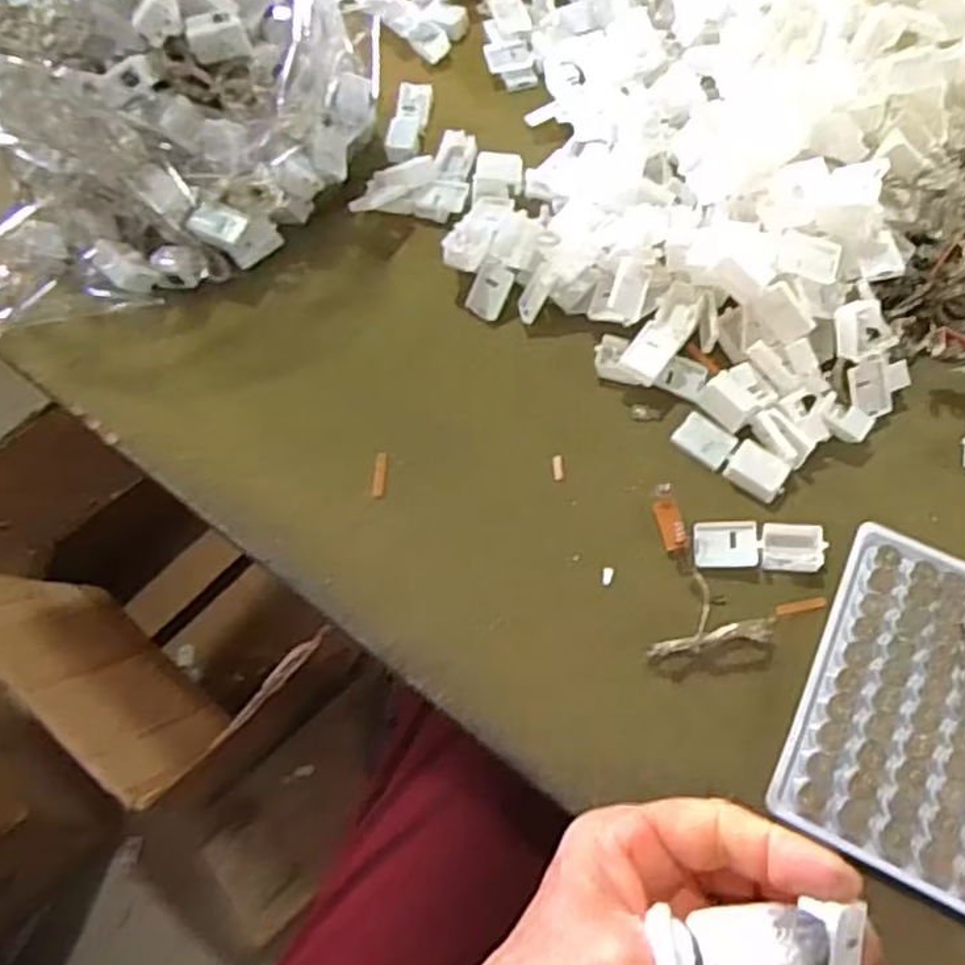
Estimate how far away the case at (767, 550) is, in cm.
35.0
